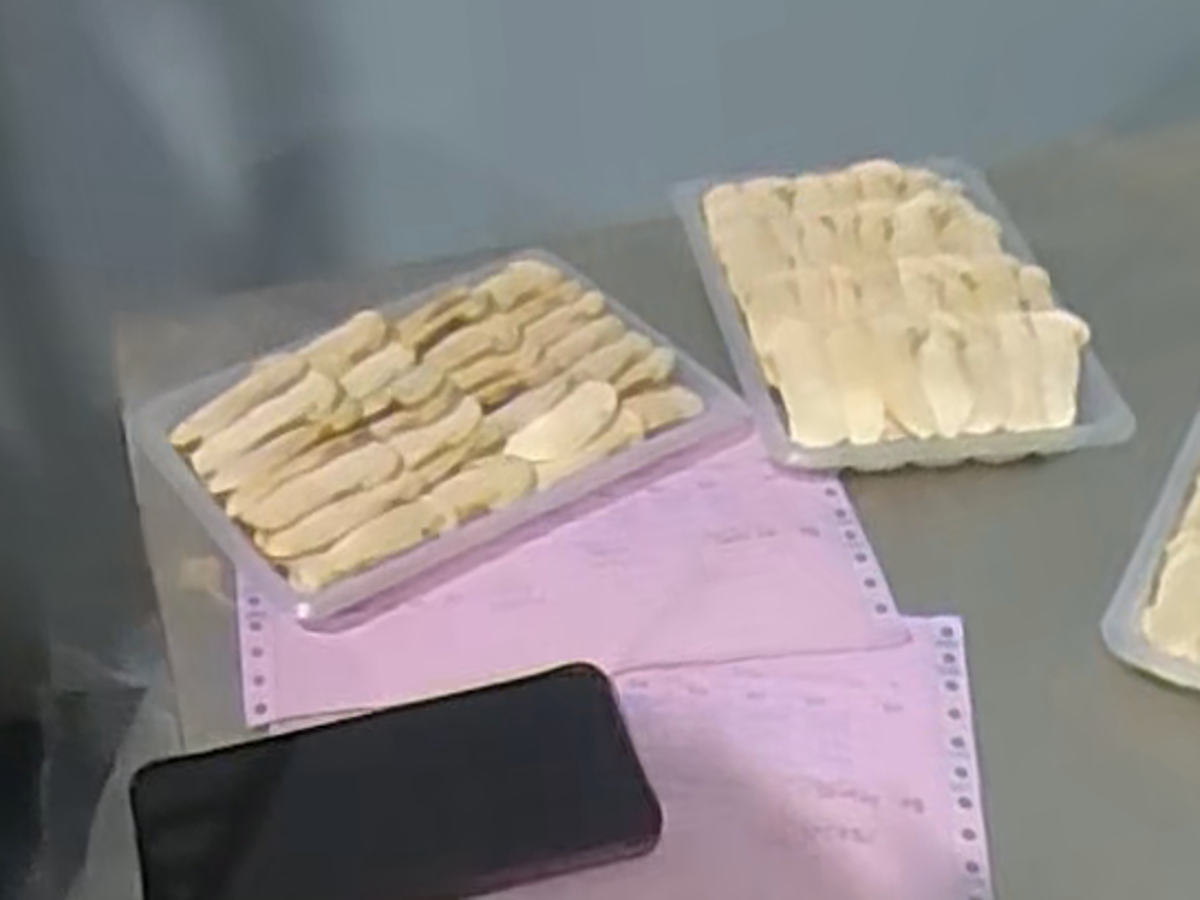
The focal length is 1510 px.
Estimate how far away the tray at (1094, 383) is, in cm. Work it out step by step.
Endpoints: (672, 193), (1134, 429)
Physical size: about 22.2 cm
Apparent size = sqrt((1134 - 672)^2 + (429 - 193)^2) = 519 px
Depth = focal length * physical size / apparent size = 1510 * 22.2 / 519 = 64.6 cm
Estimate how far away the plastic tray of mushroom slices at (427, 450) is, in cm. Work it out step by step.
Endpoints: (202, 531), (643, 322)
Physical size: about 19.4 cm
Apparent size = sqrt((643 - 202)^2 + (531 - 322)^2) = 488 px
Depth = focal length * physical size / apparent size = 1510 * 19.4 / 488 = 60.0 cm
